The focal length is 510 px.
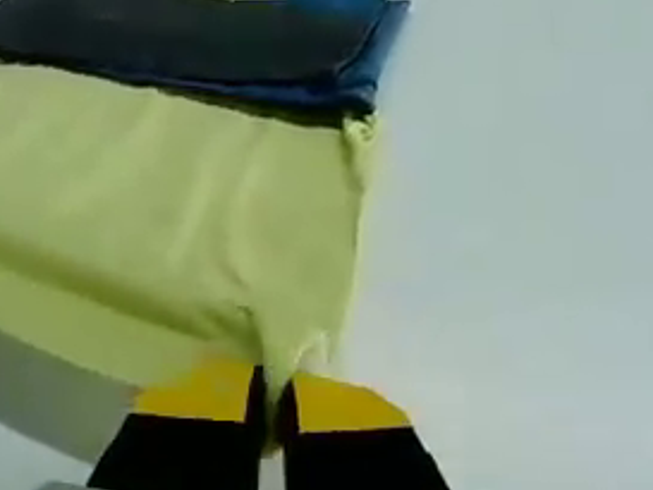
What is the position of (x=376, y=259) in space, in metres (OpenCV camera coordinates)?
(0.022, 0.007, 0.222)

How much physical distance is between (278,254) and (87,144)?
0.124 metres

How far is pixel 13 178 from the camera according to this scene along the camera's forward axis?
0.229 metres

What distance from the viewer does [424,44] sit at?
32.2 cm

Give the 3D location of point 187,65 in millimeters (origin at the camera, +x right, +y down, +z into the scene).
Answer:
(-83, -106, 280)

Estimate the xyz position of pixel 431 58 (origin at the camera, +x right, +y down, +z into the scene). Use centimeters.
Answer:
(7.2, -12.0, 31.3)

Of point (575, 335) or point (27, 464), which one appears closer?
point (27, 464)

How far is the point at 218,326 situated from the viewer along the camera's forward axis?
134 mm

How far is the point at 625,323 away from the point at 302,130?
0.193 m

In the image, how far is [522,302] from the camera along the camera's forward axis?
21.4 centimetres

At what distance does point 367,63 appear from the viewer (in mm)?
275

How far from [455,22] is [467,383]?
26.9cm

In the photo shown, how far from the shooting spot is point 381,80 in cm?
29.5

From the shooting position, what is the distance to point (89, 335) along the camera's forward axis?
5.49 inches

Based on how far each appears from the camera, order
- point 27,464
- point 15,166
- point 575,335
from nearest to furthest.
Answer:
point 27,464, point 575,335, point 15,166

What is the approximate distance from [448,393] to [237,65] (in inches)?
8.30

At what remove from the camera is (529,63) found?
0.319 meters

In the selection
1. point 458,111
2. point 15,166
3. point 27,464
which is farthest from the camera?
point 458,111

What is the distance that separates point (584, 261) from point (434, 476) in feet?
0.613

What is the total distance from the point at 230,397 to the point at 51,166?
0.199m

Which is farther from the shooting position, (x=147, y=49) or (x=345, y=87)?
(x=147, y=49)

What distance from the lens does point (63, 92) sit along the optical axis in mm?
270

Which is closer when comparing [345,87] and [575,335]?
[575,335]
